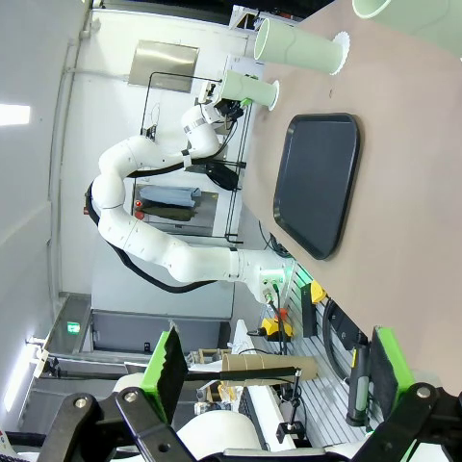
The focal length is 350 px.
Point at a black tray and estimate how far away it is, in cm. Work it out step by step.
Location: (321, 141)
Edge pixels: (301, 244), (328, 114)
Size in the image = sqrt((328 - 301)^2 + (244 - 114)^2) = 133 px
Actual size: about 26.3 cm
Depth = focal length * actual size / size in the image = 350 * 26.3 / 133 = 69.2 cm
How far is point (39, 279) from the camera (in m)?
3.488
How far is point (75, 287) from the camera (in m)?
4.342
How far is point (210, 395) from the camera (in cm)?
144.4
